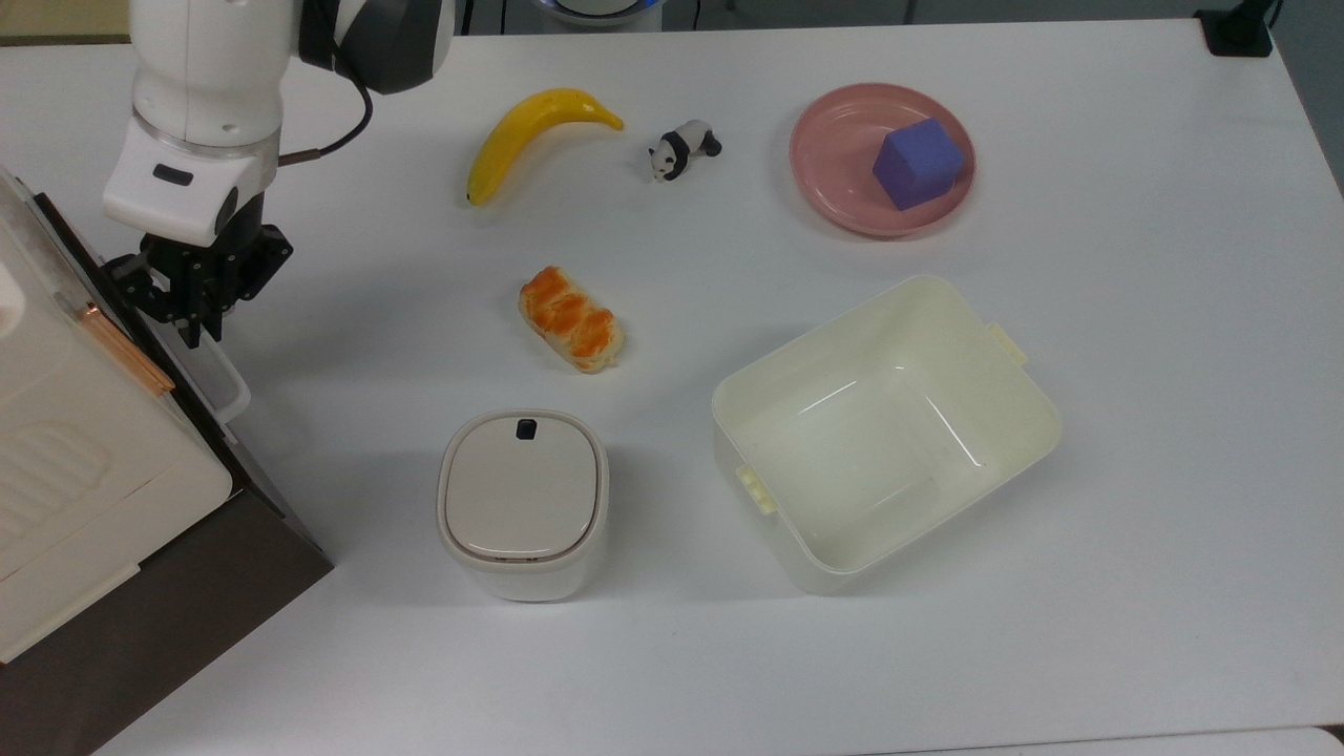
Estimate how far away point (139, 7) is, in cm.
51.1
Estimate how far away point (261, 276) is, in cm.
73.2
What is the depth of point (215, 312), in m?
0.73
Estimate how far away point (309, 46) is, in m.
0.61
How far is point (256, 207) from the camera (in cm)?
64.2
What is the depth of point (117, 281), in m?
0.65
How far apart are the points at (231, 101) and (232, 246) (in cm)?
12.9
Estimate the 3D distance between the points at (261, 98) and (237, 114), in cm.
1.7
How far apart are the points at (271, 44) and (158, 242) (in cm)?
18.5
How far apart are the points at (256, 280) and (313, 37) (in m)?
0.21
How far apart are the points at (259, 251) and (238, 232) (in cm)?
7.8
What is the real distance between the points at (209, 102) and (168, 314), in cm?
21.3
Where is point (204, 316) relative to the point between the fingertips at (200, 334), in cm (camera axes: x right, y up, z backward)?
0.4, 1.4, 0.1
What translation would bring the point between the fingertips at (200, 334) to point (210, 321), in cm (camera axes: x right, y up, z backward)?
1.2, 1.0, 0.8
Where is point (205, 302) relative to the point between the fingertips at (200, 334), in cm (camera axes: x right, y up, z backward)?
1.1, 2.4, 1.5
